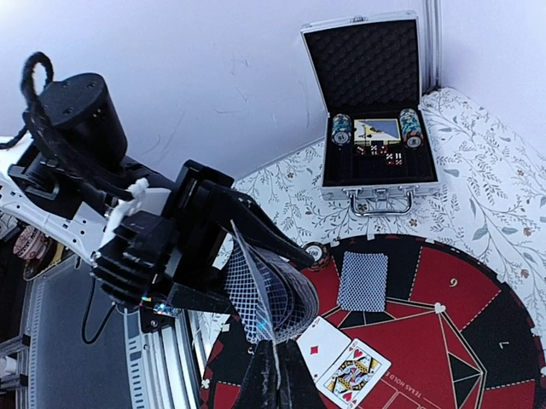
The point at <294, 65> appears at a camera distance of 53.3 centimeters.
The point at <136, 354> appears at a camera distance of 42.4 centimeters.
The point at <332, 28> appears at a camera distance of 42.6 centimeters.
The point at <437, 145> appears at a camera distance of 50.0 centimeters.
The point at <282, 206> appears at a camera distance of 52.9 centimeters.
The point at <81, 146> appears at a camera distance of 15.6 centimeters.
